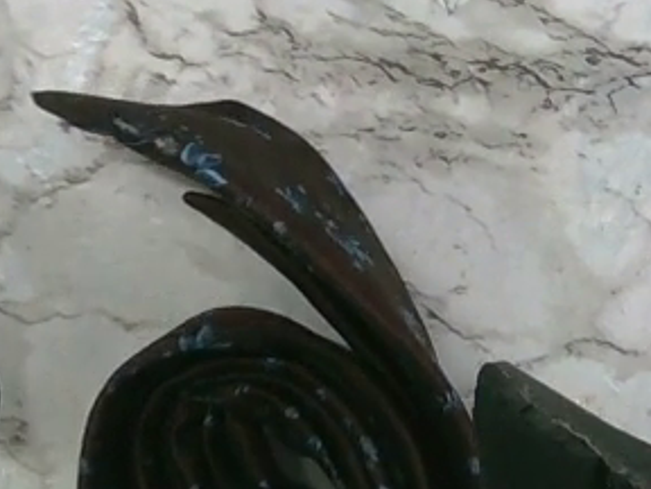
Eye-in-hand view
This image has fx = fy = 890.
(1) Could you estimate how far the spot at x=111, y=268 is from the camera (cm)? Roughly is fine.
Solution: Roughly 26 cm
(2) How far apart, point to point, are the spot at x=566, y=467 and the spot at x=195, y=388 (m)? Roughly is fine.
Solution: Roughly 0.11 m
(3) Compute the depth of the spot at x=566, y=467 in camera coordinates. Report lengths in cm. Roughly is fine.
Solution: Roughly 11 cm
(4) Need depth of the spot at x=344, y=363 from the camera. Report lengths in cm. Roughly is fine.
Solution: Roughly 20 cm
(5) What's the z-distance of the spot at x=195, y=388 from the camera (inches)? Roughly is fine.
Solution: Roughly 8 in
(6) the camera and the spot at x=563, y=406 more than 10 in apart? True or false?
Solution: False
